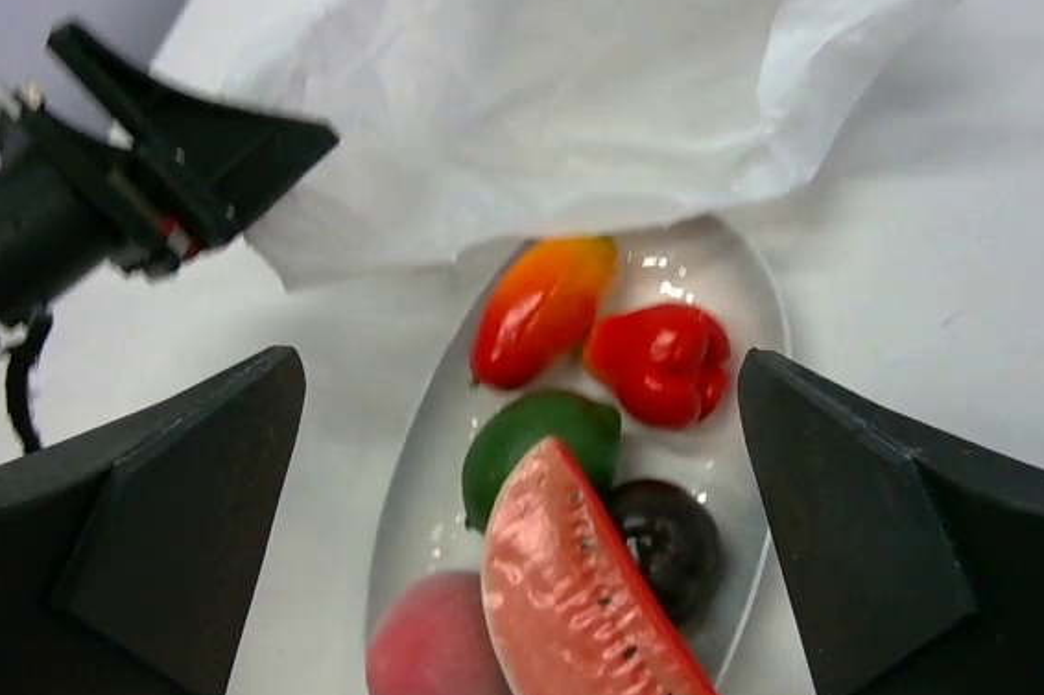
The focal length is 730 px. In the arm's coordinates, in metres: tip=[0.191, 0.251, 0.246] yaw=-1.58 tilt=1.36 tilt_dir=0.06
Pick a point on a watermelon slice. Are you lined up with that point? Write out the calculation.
Watermelon slice: pixel (583, 638)
Going straight down, the gripper lands at: (663, 514)
Offset right in the picture ≈ -0.030 m
Offset up in the picture ≈ -0.047 m
Picture right, in the arm's axes = (cos(yaw), sin(yaw)) = (cos(-1.58), sin(-1.58)) = (-0.009, -1.000)
Picture up, in the arm's axes = (-sin(yaw), cos(yaw)) = (1.000, -0.009)
Move = offset right × picture right + offset up × picture up = -0.030 × (-0.009, -1.000) + (-0.047) × (1.000, -0.009) = (-0.047, 0.030) m
Goal = tip + move = (0.191, 0.251) + (-0.047, 0.030) = (0.144, 0.281) m
Length of the move = √((-0.047)² + 0.030²) = 0.056 m
Lined up (within 0.02 m)? 0.056 ≥ 0.02, so no
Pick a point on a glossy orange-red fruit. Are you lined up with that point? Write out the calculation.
Glossy orange-red fruit: pixel (543, 306)
Going straight down, the gripper lands at: (663, 514)
Offset right in the picture ≈ -0.053 m
Offset up in the picture ≈ 0.106 m
Picture right, in the arm's axes = (cos(yaw), sin(yaw)) = (cos(-1.58), sin(-1.58)) = (-0.009, -1.000)
Picture up, in the arm's axes = (-sin(yaw), cos(yaw)) = (1.000, -0.009)
Move = offset right × picture right + offset up × picture up = -0.053 × (-0.009, -1.000) + 0.106 × (1.000, -0.009) = (0.106, 0.052) m
Goal = tip + move = (0.191, 0.251) + (0.106, 0.052) = (0.297, 0.303) m
Length of the move = √(0.106² + 0.052²) = 0.118 m
Lined up (within 0.02 m)? 0.118 ≥ 0.02, so no
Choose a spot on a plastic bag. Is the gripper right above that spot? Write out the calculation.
Plastic bag: pixel (611, 26)
Going straight down, the gripper lands at: (663, 514)
Offset right in the picture ≈ 0.000 m
Offset up in the picture ≈ 0.247 m
Picture right, in the arm's axes = (cos(yaw), sin(yaw)) = (cos(-1.58), sin(-1.58)) = (-0.009, -1.000)
Picture up, in the arm's axes = (-sin(yaw), cos(yaw)) = (1.000, -0.009)
Move = offset right × picture right + offset up × picture up = 0.000 × (-0.009, -1.000) + 0.247 × (1.000, -0.009) = (0.247, -0.002) m
Goal = tip + move = (0.191, 0.251) + (0.247, -0.002) = (0.438, 0.249) m
Length of the move = √(0.247² + (-0.002)²) = 0.247 m
Lined up (within 0.02 m)? 0.247 ≥ 0.02, so no
